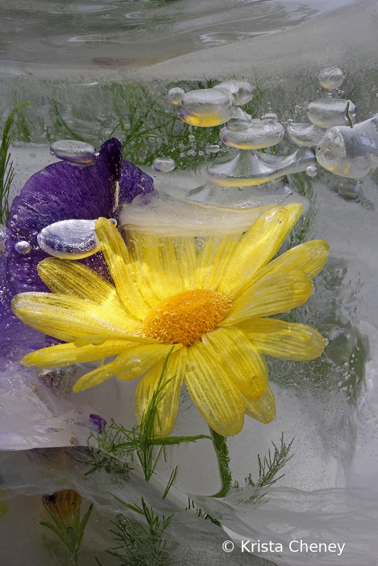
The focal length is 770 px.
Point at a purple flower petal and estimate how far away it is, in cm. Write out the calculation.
Location: (68, 204)
Edge pixels: (8, 259), (128, 162)
Apparent size = √((128 - 8)² + (259 - 162)²) = 154 px
Actual size ≈ 3.2 cm
Distance = focal length · actual size / apparent size = 770 · 3.2 / 154 = 16.0 cm
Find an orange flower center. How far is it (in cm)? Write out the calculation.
Location: (186, 316)
Edge pixels: (141, 332), (229, 300)
Apparent size = √((229 - 141)² + (332 - 300)²) = 94 px
Actual size ≈ 1.7 cm
Distance = focal length · actual size / apparent size = 770 · 1.7 / 94 = 13.9 cm
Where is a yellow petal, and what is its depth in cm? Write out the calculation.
Location: (69, 316)
Edge pixels: (12, 306), (134, 327)
Apparent size = √((134 - 12)² + (327 - 306)²) = 124 px
Actual size ≈ 2.3 cm
Distance = focal length · actual size / apparent size = 770 · 2.3 / 124 = 14.3 cm
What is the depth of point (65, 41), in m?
0.168
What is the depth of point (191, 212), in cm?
16.1
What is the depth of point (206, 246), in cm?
16.0
